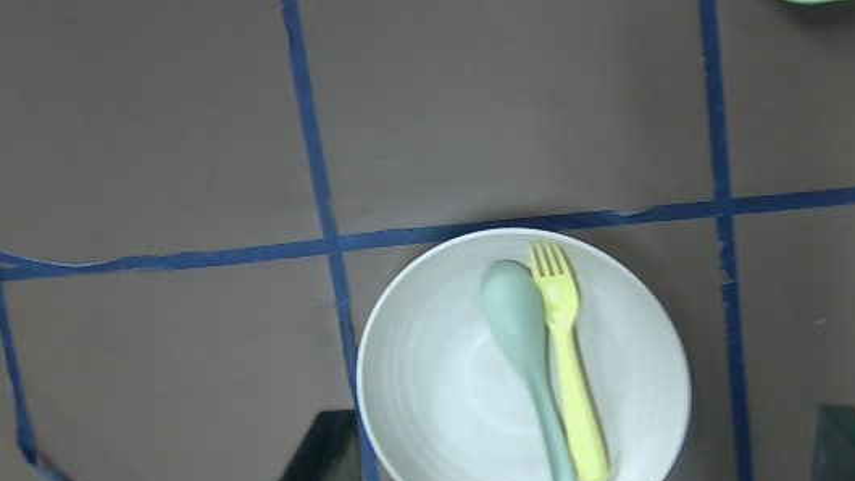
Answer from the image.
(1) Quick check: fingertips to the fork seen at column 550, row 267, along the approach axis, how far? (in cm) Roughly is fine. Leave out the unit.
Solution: 29
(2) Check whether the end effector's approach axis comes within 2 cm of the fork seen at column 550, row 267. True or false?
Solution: false
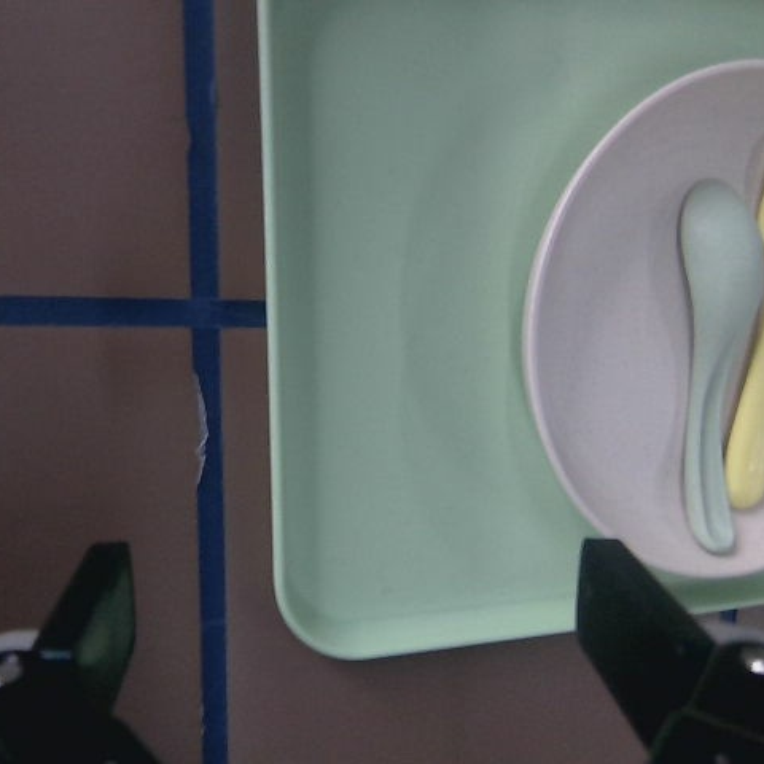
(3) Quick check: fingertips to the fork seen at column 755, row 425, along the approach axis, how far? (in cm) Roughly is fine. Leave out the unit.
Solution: 15
